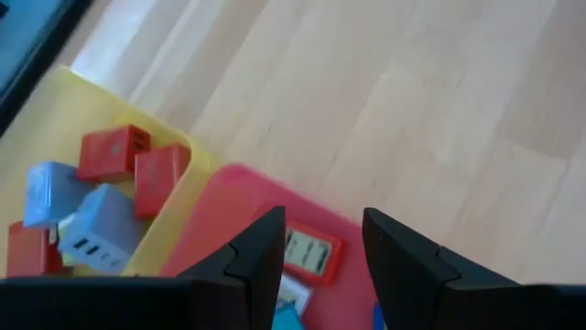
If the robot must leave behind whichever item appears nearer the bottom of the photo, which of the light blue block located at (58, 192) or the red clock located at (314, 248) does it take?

The light blue block

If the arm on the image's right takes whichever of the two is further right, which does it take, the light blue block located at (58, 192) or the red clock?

The red clock

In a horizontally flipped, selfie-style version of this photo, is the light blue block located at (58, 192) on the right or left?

Right

